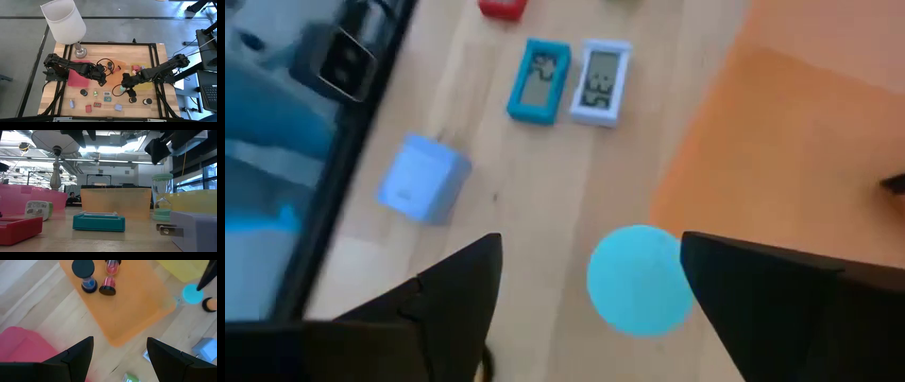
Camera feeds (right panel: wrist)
Need depth of the teal sand timer at 638,278 from the camera. Use a full sentence.
From the lens, the teal sand timer at 638,278 is about 14.1 cm away.

Need depth of point 582,152 from the camera. Use a full sentence.
From the lens, point 582,152 is about 25.7 cm away.

Need depth of point 410,307 from the camera. Use a full sentence.
From the lens, point 410,307 is about 6.2 cm away.

Need depth of point 585,77 from the camera. Use a full sentence.
From the lens, point 585,77 is about 25.8 cm away.

Need depth of point 688,218 from the camera. Use a full sentence.
From the lens, point 688,218 is about 23.5 cm away.

Need depth of point 451,114 from the camera. Use a full sentence.
From the lens, point 451,114 is about 28.1 cm away.

How far is the teal sand timer at 638,278 away from point 451,114? Use a full sentence.
The distance separating the teal sand timer at 638,278 and point 451,114 is roughly 21.0 cm.

Estimate the distance between the camera and point 278,307. Use a full sentence.
Point 278,307 appears at a camera distance of 25.7 cm.

